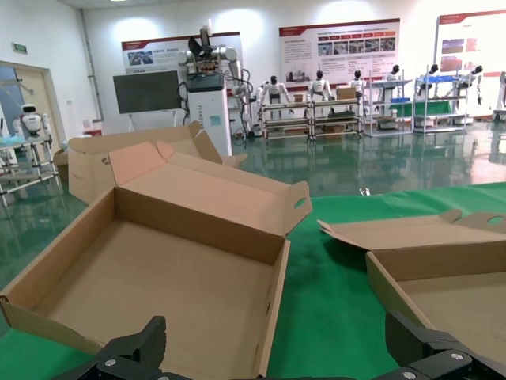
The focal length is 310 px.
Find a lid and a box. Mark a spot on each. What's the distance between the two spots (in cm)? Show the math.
Lid: pixel (271, 206), depth ≈ 53.0 cm
Box: pixel (183, 243), depth ≈ 46.1 cm
Gap in the image plane ≈ 14.4 cm
Depth gap = 53.0 - 46.1 = 6.9 cm
Distance = √(gap in the image plane² + depth gap²) = √(14.4² + 6.9²) = 16.0 cm
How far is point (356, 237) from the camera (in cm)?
54.9
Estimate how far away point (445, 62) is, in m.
5.90
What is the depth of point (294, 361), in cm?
32.9
